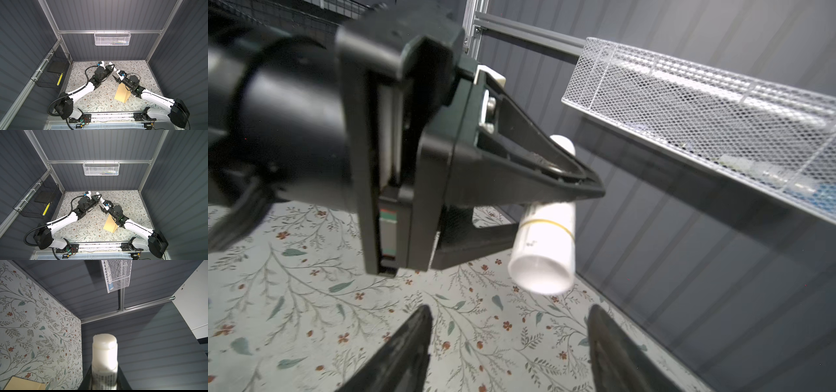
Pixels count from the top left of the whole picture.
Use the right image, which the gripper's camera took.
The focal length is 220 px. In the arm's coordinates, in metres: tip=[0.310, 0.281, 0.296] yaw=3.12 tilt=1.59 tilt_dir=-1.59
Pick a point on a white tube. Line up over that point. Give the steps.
White tube: pixel (544, 251)
Spot straight below the gripper: (507, 317)
Error right in the picture ≈ 0.002 m
Error up in the picture ≈ 0.000 m
Picture right, in the arm's axes = (cos(yaw), sin(yaw)) = (cos(3.12), sin(3.12)) = (-1.000, 0.022)
Picture up, in the arm's axes = (-sin(yaw), cos(yaw)) = (-0.022, -1.000)
Move = error right * picture right + error up * picture up = 0.002 * (-1.000, 0.022) + 0.000 * (-0.022, -1.000) = (-0.002, 0.000) m
Target = tip + move = (0.310, 0.281) + (-0.002, 0.000) = (0.308, 0.281) m
Length of the move = sqrt((-0.002)^2 + 0.000^2) = 0.002 m
Already lined up (within 0.02 m)? 0.002 < 0.02, so yes
